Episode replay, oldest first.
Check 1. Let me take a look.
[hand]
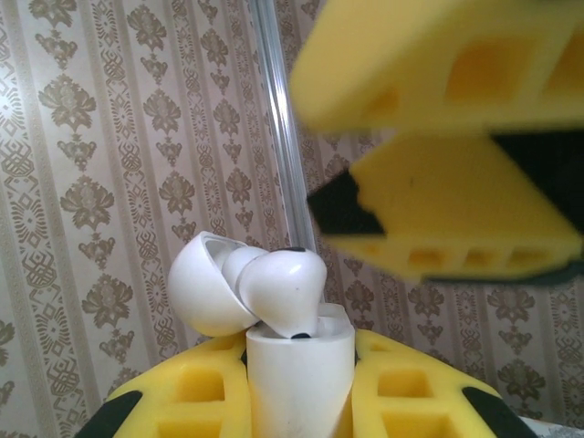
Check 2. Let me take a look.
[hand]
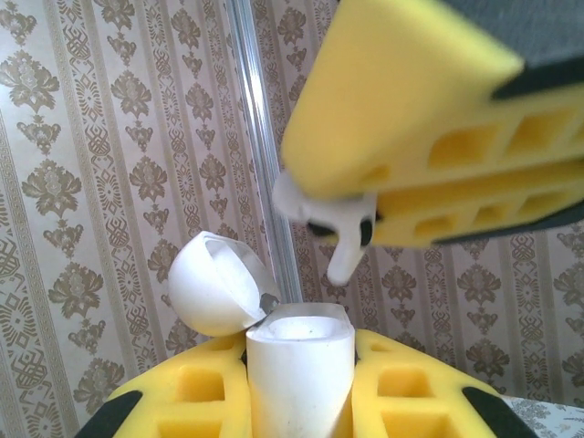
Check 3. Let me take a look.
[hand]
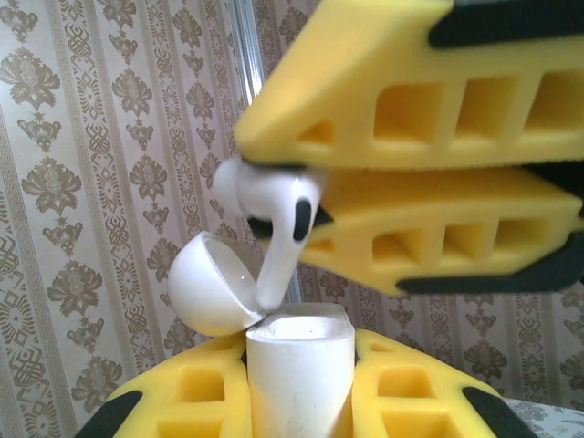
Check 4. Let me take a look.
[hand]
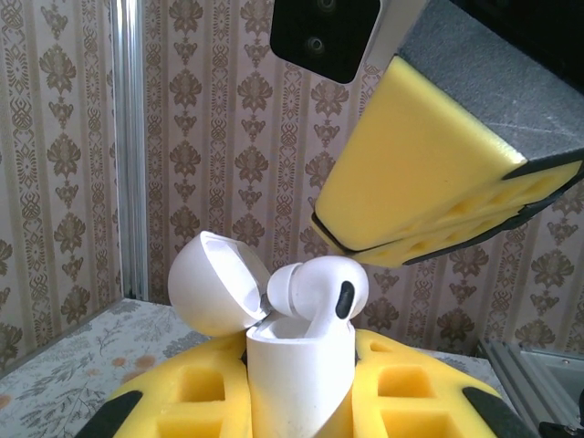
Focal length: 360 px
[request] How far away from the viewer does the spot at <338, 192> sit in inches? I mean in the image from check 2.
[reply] around 2.5 in
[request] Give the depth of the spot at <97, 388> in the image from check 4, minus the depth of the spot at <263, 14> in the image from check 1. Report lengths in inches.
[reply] -11.4 in
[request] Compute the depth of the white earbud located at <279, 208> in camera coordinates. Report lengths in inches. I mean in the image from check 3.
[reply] around 2.4 in
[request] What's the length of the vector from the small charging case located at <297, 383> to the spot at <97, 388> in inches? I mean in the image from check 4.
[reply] around 21.2 in
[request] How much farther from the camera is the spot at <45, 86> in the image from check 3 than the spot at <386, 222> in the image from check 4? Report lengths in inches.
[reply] 15.0 in
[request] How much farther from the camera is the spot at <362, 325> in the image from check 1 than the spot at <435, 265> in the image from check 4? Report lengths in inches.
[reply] 4.1 in
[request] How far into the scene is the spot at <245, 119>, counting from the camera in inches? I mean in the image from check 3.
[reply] around 2.6 in
